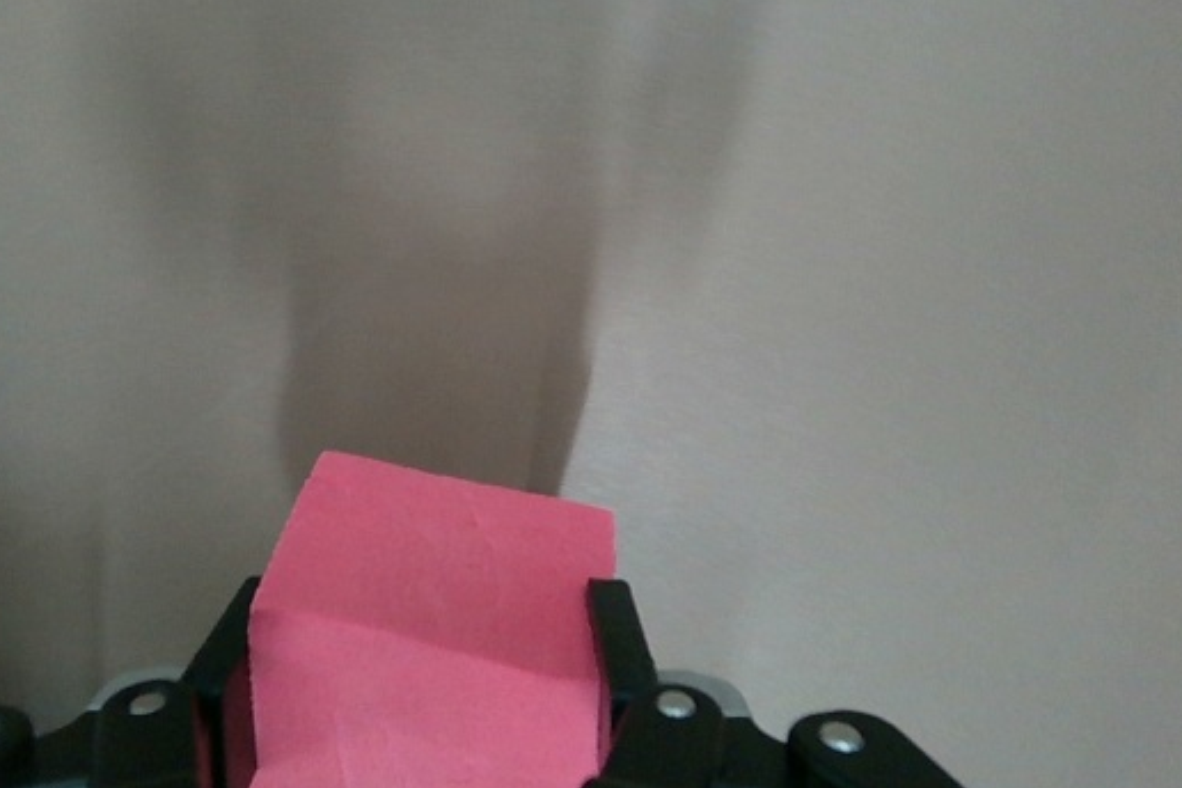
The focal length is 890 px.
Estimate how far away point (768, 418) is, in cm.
21.3
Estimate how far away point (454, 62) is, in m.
0.19
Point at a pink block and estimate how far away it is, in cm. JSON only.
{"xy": [429, 699], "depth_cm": 13.7}
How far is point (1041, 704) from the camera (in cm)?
23.4
